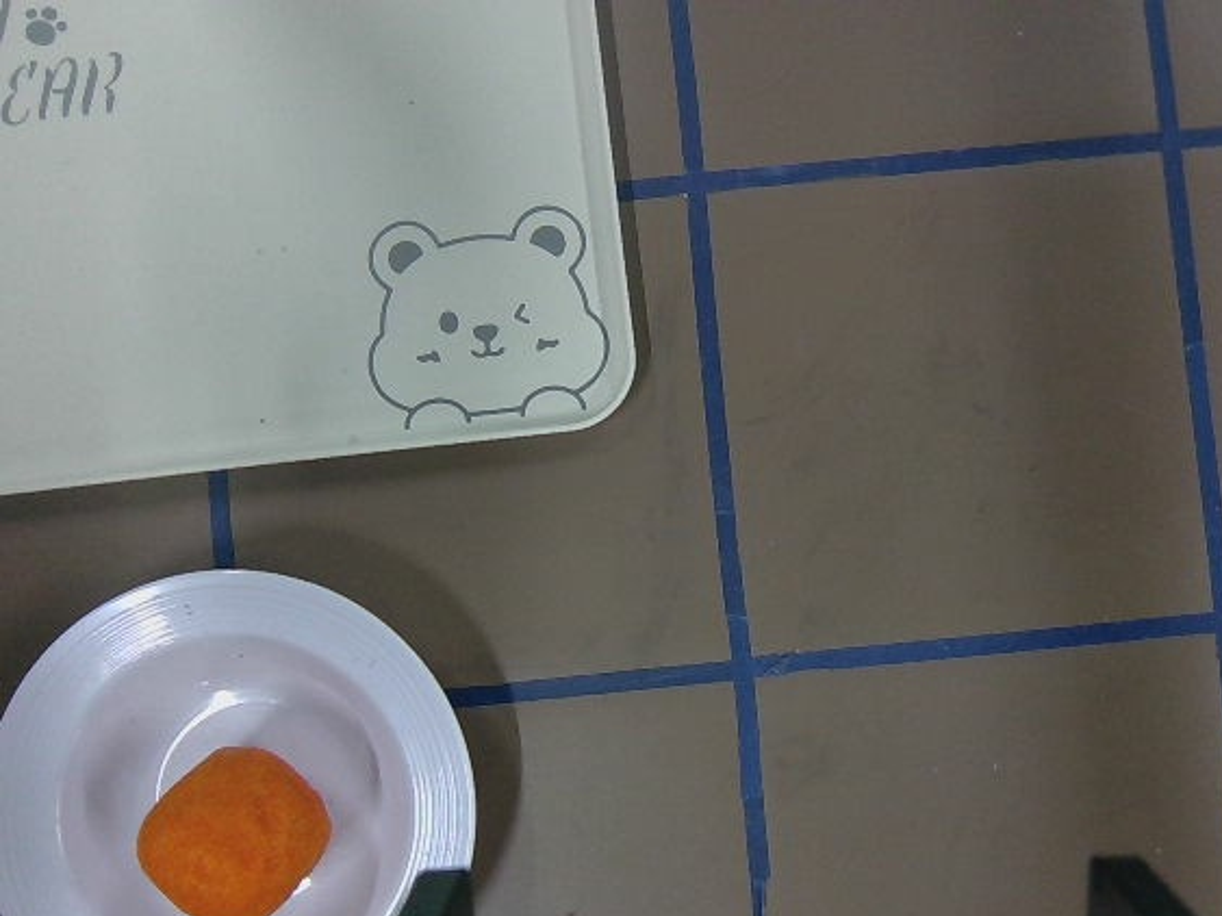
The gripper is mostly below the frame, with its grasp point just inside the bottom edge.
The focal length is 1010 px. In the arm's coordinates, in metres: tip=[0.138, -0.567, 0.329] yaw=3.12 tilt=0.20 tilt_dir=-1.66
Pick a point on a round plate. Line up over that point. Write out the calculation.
Round plate: pixel (196, 663)
Going straight down, the gripper lands at: (719, 698)
Error right in the image ≈ -0.243 m
Error up in the image ≈ 0.025 m
Image right, in the arm's axes = (cos(yaw), sin(yaw)) = (cos(3.12), sin(3.12)) = (-1.000, 0.022)
Image up, in the arm's axes = (-sin(yaw), cos(yaw)) = (-0.022, -1.000)
Move = error right · image right + error up · image up = -0.243 · (-1.000, 0.022) + 0.025 · (-0.022, -1.000) = (0.242, -0.030) m
Goal = tip + move = (0.138, -0.567) + (0.242, -0.030) = (0.380, -0.597) m
Distance to move = √(0.242² + (-0.030)²) = 0.244 m
Lined up before moving (within 0.02 m)? 0.244 ≥ 0.02, so no
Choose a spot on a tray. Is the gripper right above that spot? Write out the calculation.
Tray: pixel (311, 229)
Going straight down, the gripper lands at: (719, 698)
Error right in the image ≈ -0.192 m
Error up in the image ≈ 0.232 m
Image right, in the arm's axes = (cos(yaw), sin(yaw)) = (cos(3.12), sin(3.12)) = (-1.000, 0.022)
Image up, in the arm's axes = (-sin(yaw), cos(yaw)) = (-0.022, -1.000)
Move = error right · image right + error up · image up = -0.192 · (-1.000, 0.022) + 0.232 · (-0.022, -1.000) = (0.187, -0.236) m
Goal = tip + move = (0.138, -0.567) + (0.187, -0.236) = (0.325, -0.803) m
Distance to move = √(0.187² + (-0.236)²) = 0.301 m
Lined up (within 0.02 m)? 0.301 ≥ 0.02, so no
